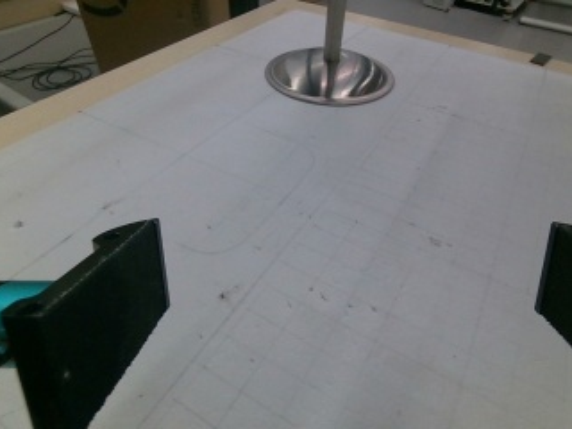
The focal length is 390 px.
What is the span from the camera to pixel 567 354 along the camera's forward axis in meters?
0.20

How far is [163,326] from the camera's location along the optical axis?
0.22m

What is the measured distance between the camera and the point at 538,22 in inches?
107.90

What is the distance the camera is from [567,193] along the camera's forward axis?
0.30m

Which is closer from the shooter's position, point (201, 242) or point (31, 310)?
point (31, 310)

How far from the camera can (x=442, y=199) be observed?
0.30m

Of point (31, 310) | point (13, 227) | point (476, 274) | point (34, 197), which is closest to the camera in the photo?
point (31, 310)

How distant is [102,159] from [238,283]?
172 mm

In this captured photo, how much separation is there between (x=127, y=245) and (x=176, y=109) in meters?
0.33

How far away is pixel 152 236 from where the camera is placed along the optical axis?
0.10m

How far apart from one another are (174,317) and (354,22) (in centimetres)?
54.3

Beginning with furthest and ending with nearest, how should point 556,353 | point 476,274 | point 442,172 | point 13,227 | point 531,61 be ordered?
point 531,61 → point 442,172 → point 13,227 → point 476,274 → point 556,353

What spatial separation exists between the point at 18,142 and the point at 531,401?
0.41m

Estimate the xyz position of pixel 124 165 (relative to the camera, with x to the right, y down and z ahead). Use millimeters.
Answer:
(-130, -40, 321)

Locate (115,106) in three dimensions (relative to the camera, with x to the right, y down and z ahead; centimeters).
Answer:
(-16.5, -10.5, 38.9)

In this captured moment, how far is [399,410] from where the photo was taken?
0.606ft

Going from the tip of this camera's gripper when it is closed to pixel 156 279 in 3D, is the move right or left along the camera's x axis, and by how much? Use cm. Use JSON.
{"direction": "left", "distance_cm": 4.9}

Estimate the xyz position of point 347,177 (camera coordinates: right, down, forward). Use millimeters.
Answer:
(51, -30, 315)

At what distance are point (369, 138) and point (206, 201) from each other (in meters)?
0.16

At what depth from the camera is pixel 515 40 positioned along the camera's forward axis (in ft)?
8.31

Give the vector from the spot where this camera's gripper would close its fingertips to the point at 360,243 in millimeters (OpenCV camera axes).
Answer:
(33, 13, 150)

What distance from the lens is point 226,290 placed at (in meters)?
0.23

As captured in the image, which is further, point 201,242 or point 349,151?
point 349,151

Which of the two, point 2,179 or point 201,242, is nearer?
point 201,242

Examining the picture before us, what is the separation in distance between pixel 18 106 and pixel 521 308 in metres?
1.69

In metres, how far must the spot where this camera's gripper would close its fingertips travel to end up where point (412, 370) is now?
0.12

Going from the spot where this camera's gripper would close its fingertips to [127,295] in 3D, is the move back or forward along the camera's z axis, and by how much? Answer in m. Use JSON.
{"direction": "back", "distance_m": 0.029}
